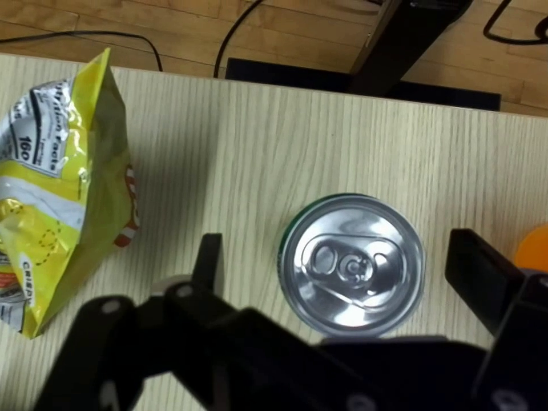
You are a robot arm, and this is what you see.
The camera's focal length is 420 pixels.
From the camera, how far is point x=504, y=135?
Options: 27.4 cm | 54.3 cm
27.4 cm
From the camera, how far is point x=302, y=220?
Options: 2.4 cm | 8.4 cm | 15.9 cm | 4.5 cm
15.9 cm
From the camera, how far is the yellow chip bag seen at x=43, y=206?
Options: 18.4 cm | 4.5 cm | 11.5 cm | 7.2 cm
18.4 cm
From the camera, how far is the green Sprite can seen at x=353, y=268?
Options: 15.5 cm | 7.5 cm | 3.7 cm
15.5 cm
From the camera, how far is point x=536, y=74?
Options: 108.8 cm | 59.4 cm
108.8 cm
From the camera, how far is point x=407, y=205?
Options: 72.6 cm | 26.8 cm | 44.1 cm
26.8 cm
